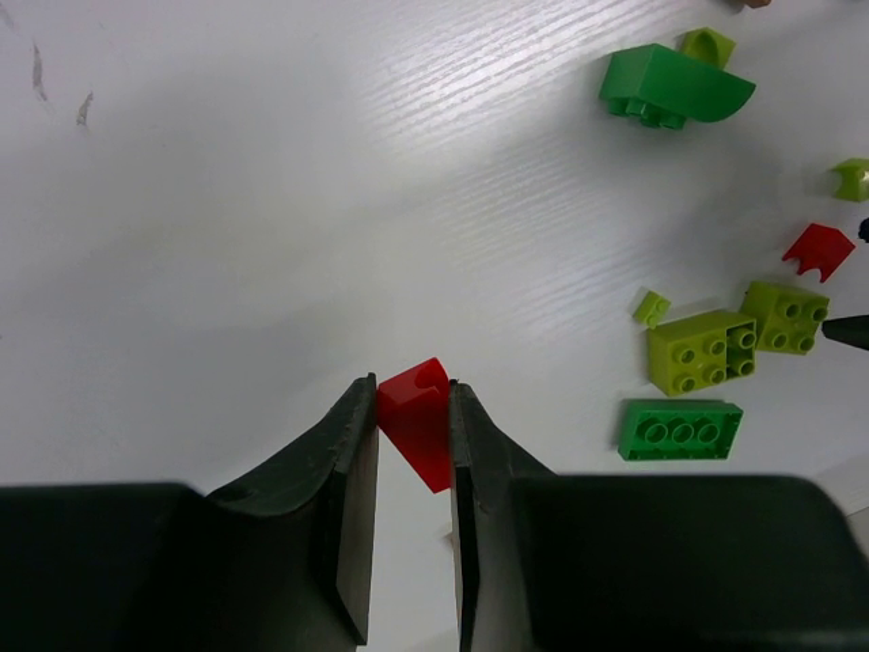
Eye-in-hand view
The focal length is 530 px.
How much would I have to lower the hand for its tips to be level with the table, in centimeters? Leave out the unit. 9.8
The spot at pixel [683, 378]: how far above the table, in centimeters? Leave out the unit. 2.2
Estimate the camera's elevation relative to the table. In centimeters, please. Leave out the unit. 22.9
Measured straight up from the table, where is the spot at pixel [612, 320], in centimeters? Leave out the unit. 0.0
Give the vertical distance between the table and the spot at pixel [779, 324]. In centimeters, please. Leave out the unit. 1.9
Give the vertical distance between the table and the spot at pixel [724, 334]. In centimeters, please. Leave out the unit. 1.8
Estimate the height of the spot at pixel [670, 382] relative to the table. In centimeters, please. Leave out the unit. 1.8
